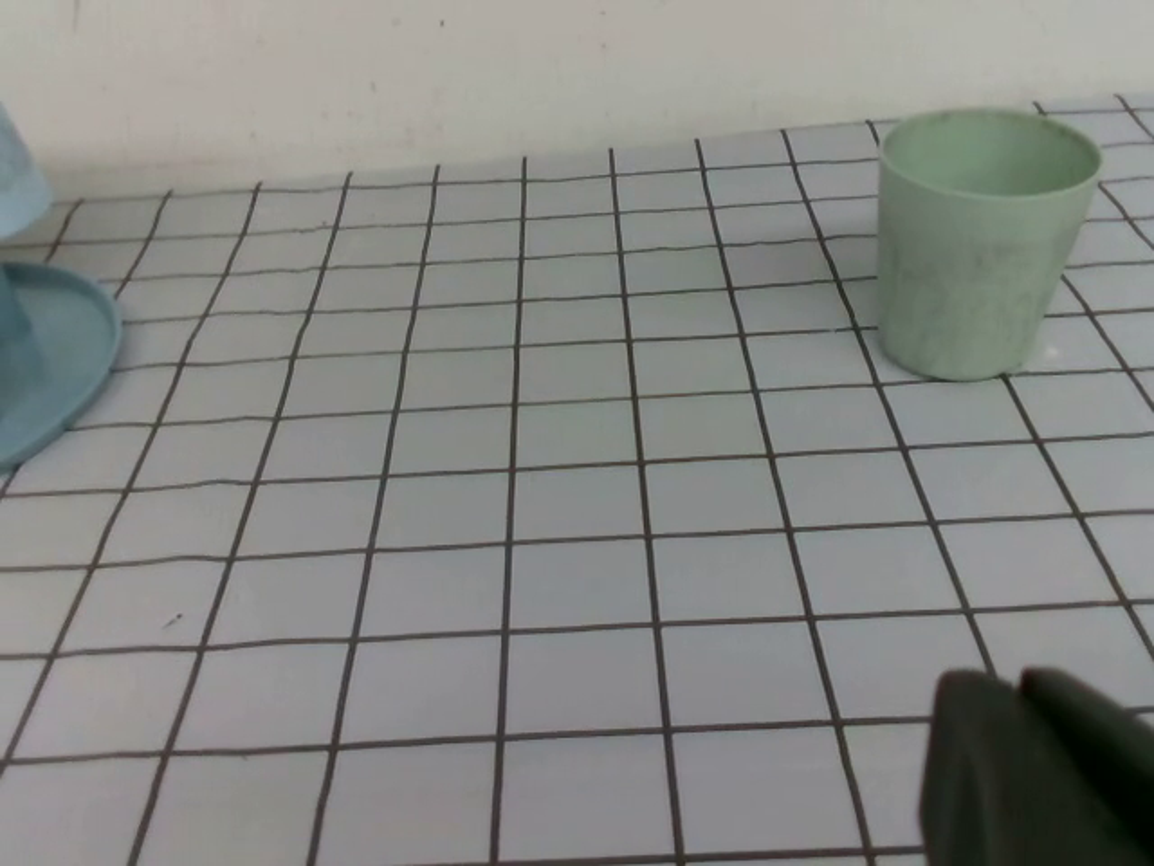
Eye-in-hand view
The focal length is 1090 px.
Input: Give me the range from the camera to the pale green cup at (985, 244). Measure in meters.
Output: Around 0.366 meters.
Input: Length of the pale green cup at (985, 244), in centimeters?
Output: Roughly 10.0 centimeters.
